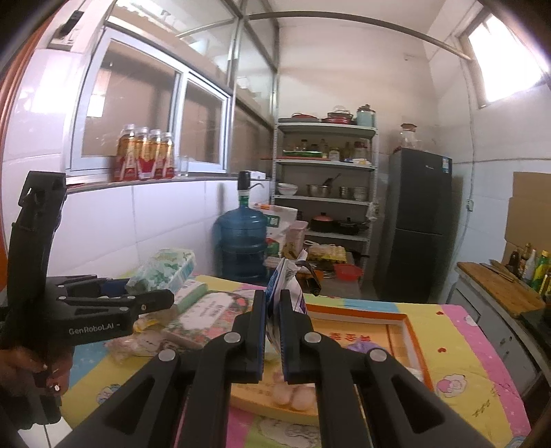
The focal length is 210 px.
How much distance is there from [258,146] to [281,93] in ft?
2.76

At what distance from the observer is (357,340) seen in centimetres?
31.7

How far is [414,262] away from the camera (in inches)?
64.86

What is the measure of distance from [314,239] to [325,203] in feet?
1.41

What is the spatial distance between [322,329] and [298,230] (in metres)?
1.19

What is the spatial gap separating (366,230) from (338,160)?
0.78 metres

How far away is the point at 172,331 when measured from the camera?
0.25 metres

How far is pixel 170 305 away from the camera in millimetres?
170

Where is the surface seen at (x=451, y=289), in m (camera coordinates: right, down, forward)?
(1.327, 0.366, 1.120)

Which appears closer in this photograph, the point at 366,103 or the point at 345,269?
the point at 345,269

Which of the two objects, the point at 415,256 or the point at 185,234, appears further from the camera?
the point at 415,256

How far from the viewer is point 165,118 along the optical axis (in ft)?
2.41

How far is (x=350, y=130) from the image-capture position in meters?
1.80

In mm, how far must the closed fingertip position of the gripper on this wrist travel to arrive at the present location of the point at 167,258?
138

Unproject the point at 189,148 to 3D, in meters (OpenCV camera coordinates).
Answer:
(-0.436, -0.484, 0.969)

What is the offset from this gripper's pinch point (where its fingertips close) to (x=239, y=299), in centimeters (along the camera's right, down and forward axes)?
(-5.9, 6.6, 22.3)

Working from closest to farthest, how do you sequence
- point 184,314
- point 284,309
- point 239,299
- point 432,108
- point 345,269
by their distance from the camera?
point 284,309 < point 184,314 < point 239,299 < point 345,269 < point 432,108

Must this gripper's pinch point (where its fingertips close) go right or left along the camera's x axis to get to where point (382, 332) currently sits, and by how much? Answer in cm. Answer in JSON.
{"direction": "right", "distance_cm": 19.9}

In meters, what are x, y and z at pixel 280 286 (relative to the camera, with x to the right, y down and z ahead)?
(0.004, 0.026, 0.119)

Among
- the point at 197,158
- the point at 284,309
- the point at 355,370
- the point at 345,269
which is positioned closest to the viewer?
the point at 355,370

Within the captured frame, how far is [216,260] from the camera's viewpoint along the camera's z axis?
1155 mm

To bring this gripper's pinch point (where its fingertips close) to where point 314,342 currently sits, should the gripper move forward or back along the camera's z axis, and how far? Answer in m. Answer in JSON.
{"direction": "back", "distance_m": 0.054}

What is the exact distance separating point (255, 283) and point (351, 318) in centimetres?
80.4

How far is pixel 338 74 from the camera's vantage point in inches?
72.17

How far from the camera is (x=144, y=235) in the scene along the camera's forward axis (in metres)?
0.63

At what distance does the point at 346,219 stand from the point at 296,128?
1.09 metres

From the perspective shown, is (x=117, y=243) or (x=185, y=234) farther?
(x=185, y=234)
